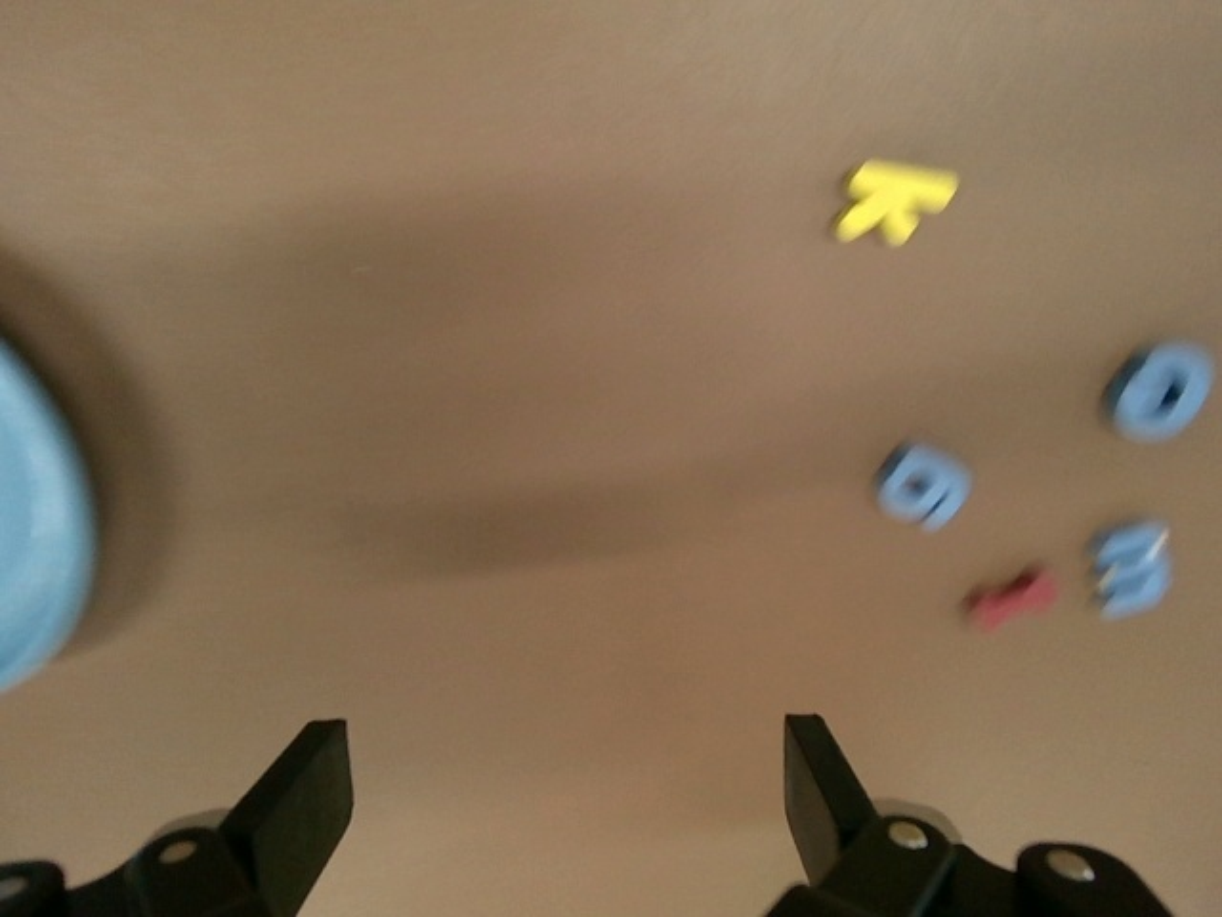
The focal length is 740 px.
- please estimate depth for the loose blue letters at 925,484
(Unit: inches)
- 11.1 in
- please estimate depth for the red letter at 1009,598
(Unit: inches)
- 11.9 in
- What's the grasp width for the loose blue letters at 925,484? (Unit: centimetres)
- 3.5 cm
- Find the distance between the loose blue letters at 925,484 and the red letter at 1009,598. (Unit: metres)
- 0.067 m
